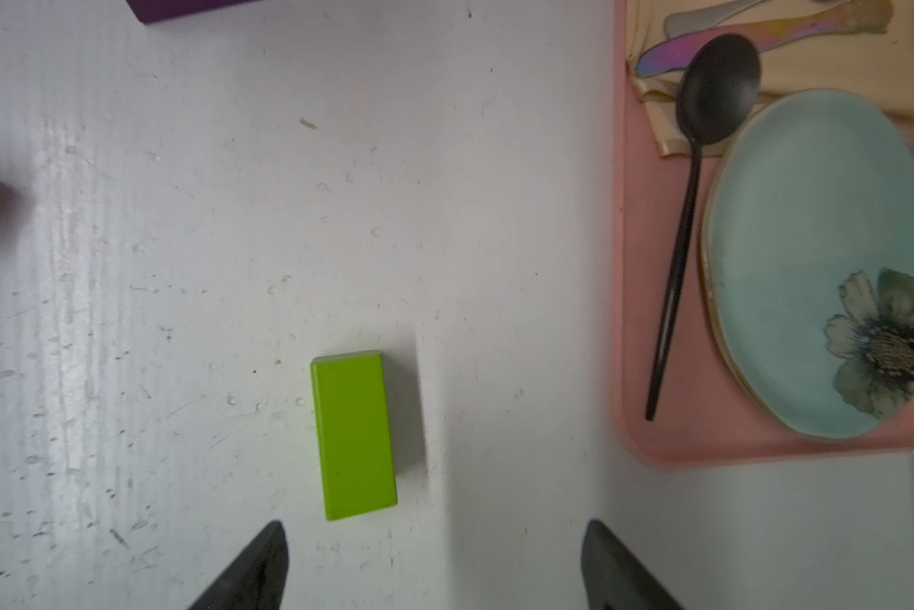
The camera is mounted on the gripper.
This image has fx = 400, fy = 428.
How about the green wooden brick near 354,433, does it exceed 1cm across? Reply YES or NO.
YES
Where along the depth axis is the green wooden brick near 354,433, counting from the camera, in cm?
about 16.3cm
